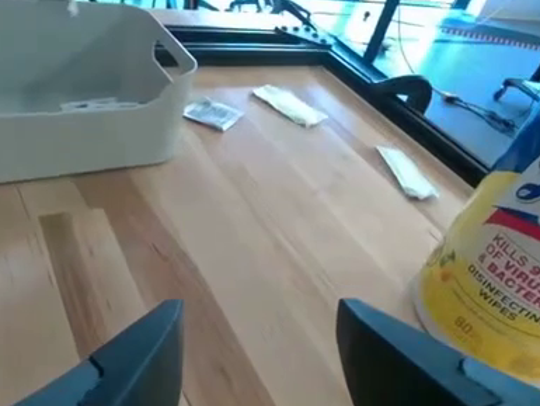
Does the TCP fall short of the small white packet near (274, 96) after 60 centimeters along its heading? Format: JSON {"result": false}
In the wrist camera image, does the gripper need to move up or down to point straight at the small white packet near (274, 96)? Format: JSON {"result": "up"}
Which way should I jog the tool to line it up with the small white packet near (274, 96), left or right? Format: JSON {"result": "right"}
